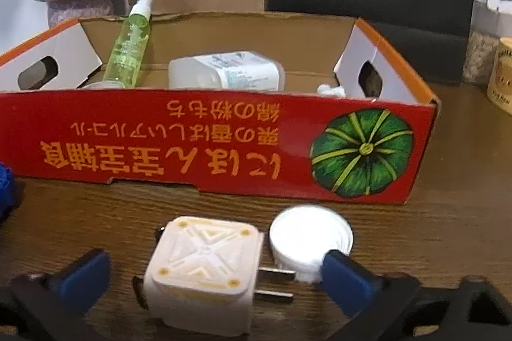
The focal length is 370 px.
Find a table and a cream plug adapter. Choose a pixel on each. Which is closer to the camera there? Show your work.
Table: pixel (489, 205), depth ≈ 20.6 cm
Cream plug adapter: pixel (203, 277), depth ≈ 13.5 cm
Comparison: 13.5 < 20.6
Closer: cream plug adapter
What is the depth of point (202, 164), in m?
0.213
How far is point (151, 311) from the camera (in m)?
0.144
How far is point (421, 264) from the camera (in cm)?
17.2
